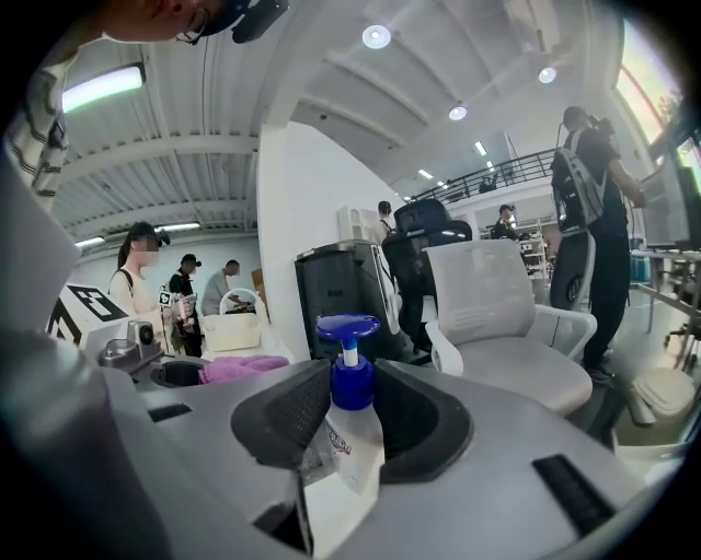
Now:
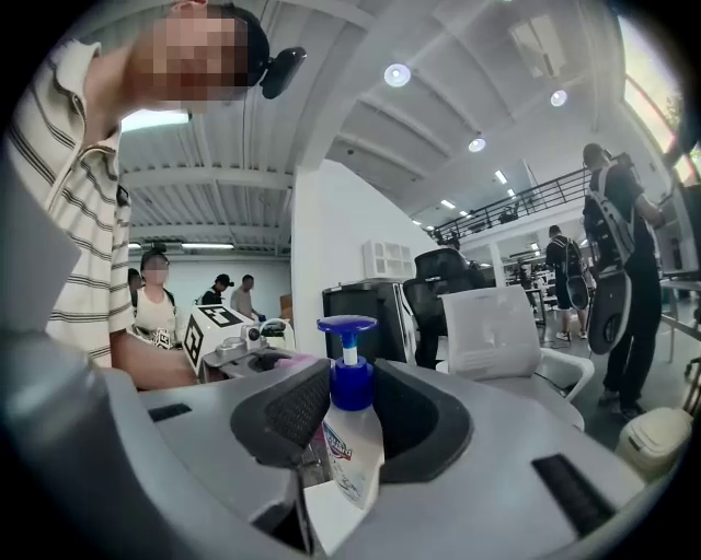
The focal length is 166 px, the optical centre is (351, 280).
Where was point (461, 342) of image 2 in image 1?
[451, 300]
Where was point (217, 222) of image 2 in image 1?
[180, 200]
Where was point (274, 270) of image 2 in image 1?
[244, 247]
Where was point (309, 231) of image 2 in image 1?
[276, 193]
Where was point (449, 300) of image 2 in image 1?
[435, 253]
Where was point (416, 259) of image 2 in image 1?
[396, 214]
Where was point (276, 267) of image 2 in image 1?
[247, 243]
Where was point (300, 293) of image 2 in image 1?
[270, 264]
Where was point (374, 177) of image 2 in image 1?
[348, 145]
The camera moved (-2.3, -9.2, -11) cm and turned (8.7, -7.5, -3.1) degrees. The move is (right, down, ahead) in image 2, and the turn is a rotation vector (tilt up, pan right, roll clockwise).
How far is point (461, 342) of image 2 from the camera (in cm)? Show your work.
Same point in image 1: (451, 300)
Lens distortion: too large to triangulate
Depth by eye ~ 64.1 cm
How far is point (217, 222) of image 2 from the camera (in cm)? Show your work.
Same point in image 1: (180, 200)
Lens distortion: too large to triangulate
Depth by eye ~ 275.8 cm
